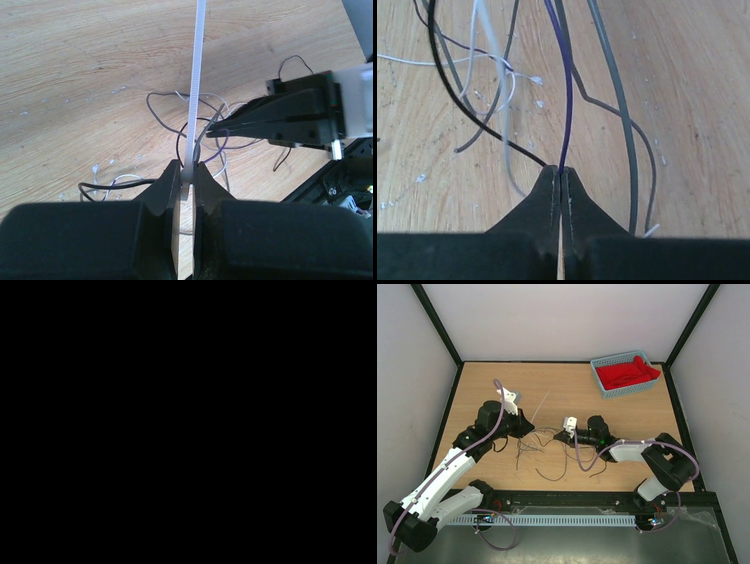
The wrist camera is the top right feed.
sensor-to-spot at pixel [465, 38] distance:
12.2 inches
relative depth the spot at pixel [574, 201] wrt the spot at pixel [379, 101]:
-6.7 inches
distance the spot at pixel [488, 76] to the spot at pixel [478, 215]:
4.6 inches
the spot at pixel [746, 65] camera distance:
13.6 inches
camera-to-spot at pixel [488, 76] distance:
11.6 inches
